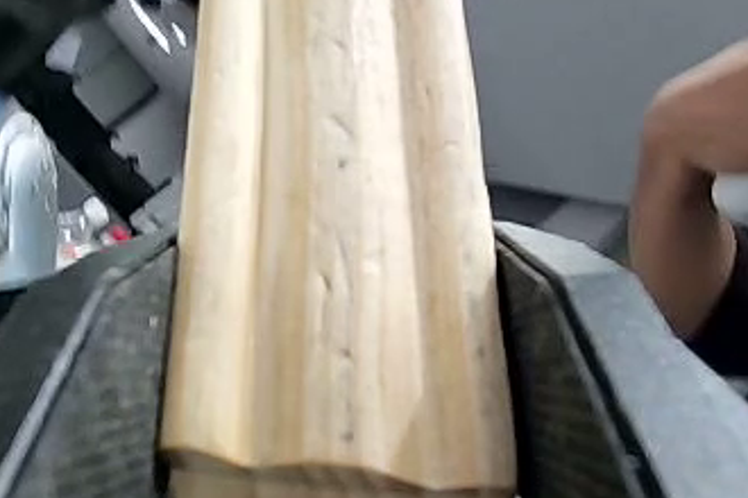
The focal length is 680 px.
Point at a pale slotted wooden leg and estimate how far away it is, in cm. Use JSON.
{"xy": [336, 417], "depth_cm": 7.6}
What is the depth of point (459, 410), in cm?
7.8
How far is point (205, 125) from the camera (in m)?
0.095
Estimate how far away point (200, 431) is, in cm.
7.7
